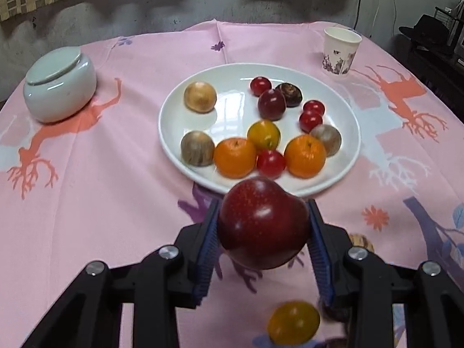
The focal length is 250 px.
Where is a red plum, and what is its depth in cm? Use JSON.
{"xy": [263, 223], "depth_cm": 9.1}
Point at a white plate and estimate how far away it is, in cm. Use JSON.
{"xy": [176, 93], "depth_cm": 32.9}
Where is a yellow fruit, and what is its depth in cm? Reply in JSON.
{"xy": [293, 323], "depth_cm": 14.9}
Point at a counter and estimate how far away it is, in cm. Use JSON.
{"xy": [98, 209], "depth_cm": 22.0}
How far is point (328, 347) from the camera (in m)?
0.144
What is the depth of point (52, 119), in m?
0.291
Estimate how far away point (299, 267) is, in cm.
20.3
